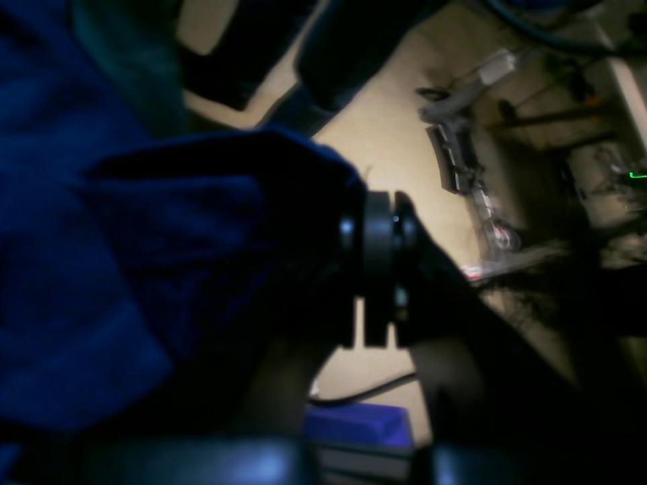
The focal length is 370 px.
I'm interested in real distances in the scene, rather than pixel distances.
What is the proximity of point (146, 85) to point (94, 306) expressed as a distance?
0.334 feet

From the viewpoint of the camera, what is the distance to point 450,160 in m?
1.839

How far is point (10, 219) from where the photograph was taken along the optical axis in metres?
0.127

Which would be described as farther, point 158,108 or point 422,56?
point 422,56

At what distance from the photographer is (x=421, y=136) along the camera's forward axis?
177.4 cm

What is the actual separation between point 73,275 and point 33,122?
0.182ft

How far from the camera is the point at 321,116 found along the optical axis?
883 mm

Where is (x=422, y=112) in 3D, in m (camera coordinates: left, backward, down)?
(-0.510, -1.831, -0.668)

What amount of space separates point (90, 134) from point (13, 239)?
45 mm

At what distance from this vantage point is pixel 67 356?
0.124 m

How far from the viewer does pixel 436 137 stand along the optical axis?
1.846m

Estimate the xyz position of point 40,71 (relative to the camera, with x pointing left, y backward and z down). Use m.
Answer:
(0.099, -0.144, -0.061)

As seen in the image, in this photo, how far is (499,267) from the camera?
175.6 centimetres

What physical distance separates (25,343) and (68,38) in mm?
110

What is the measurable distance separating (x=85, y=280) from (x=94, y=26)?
109 mm

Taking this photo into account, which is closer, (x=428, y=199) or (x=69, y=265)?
(x=69, y=265)

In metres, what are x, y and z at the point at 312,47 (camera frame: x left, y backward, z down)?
(0.019, -0.746, -0.391)

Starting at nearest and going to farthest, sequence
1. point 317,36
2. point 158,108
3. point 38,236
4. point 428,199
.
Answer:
point 38,236 → point 158,108 → point 317,36 → point 428,199

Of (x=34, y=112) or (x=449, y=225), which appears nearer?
(x=34, y=112)

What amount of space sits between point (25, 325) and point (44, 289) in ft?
0.038

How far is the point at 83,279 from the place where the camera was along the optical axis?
13.2 cm

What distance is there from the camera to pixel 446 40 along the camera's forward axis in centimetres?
225.6

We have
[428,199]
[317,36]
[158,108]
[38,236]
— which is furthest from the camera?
[428,199]
